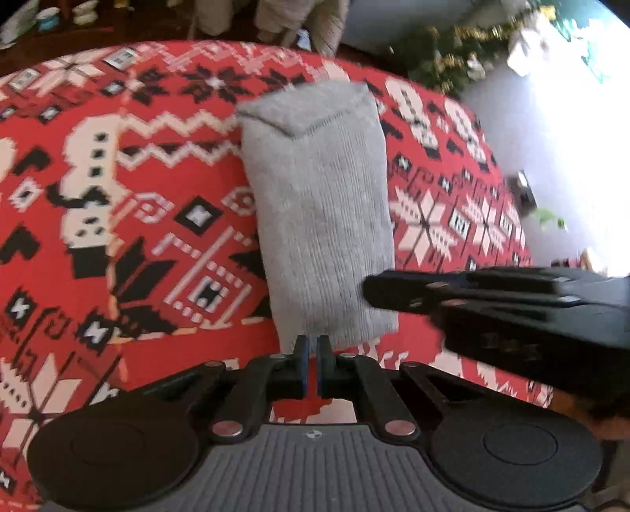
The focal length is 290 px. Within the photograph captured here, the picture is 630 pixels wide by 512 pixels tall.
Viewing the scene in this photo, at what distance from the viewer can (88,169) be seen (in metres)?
0.17

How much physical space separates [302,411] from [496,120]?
1.34m

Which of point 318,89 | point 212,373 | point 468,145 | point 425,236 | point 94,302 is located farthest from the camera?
point 468,145

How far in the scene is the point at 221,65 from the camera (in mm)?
242

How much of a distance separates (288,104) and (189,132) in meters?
0.09

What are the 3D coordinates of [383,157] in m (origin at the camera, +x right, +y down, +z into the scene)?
(0.061, -0.104, 0.240)

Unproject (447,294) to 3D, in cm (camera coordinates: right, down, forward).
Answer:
(6.5, 1.0, 13.2)

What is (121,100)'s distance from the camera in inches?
7.40

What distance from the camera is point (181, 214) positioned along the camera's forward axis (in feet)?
0.64

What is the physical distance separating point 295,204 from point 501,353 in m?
0.16

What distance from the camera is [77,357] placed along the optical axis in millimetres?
139

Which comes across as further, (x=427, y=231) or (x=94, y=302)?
(x=427, y=231)

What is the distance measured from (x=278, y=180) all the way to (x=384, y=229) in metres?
0.09

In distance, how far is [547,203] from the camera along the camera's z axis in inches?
32.26

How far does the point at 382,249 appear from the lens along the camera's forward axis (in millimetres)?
220

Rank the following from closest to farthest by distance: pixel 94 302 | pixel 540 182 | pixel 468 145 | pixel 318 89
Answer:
1. pixel 94 302
2. pixel 318 89
3. pixel 468 145
4. pixel 540 182

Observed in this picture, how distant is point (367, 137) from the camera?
0.23m

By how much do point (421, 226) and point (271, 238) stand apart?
17.2cm

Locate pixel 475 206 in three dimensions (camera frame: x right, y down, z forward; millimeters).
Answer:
(219, -93, 348)

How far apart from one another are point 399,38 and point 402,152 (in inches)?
52.97

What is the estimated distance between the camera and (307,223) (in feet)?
0.65

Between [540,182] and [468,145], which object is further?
[540,182]

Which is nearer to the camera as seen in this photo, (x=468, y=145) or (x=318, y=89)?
(x=318, y=89)
